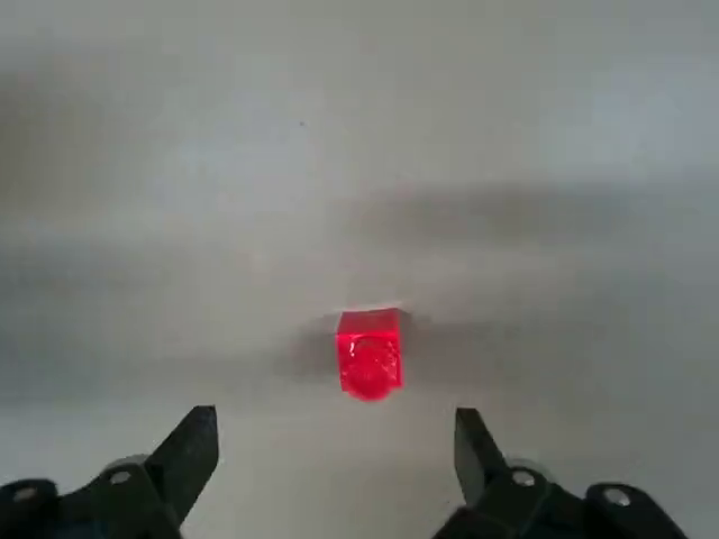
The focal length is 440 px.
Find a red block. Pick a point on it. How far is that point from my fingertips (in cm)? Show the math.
Where the fingertips would meet: at (338, 417), depth: about 15.6 cm
Red block: at (369, 354), depth: about 21.2 cm
Ahead = object depth - fingertip depth = 21.2 - 15.6 = 5.6 cm
Right of the fingertips: about 1.2 cm
Down from the fingertips: about -1.2 cm
Straight-line distance = sqrt(ahead^2 + right^2 + down^2) = sqrt(5.6^2 + 1.2^2 + (-1.2)^2) = 5.9 cm
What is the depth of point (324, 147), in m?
0.23
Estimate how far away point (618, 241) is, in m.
0.23
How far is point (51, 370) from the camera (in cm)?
26.3
